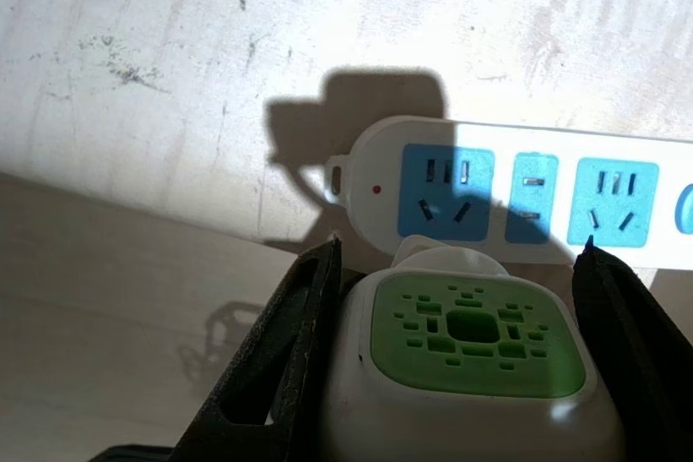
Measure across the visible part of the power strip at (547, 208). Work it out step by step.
Physical size ≈ 5.3 cm
Edge pixels: (544, 262), (553, 129)
Apparent size = sqrt((553 - 544)^2 + (262 - 129)^2) = 133 px
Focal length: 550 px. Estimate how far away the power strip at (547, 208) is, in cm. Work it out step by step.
Distance from the camera = focal length * physical size / apparent size = 550 * 5.3 / 133 = 21.9 cm
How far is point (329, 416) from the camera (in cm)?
8.2
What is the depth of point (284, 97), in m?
0.222
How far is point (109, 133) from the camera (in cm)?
21.9
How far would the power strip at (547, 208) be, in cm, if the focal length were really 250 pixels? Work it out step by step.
Distance from the camera = focal length * physical size / apparent size = 250 * 5.3 / 133 = 10.0 cm
